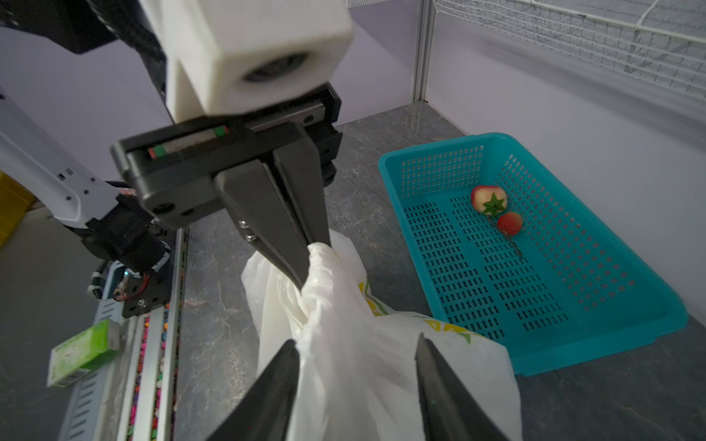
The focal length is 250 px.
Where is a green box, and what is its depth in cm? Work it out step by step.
Pixel: (89, 350)
Endpoints: (72, 337), (91, 371)
Apparent size = sqrt((91 - 72)^2 + (371 - 337)^2) = 39 px
Actual size: about 5.8 cm
Depth = focal length * actual size / apparent size = 250 * 5.8 / 39 = 37.2 cm
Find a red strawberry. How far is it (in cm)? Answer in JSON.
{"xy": [511, 219], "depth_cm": 43.5}
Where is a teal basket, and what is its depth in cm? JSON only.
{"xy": [577, 304], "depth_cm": 35.8}
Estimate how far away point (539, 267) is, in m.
0.407
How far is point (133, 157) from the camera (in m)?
0.095
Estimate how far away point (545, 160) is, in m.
0.509
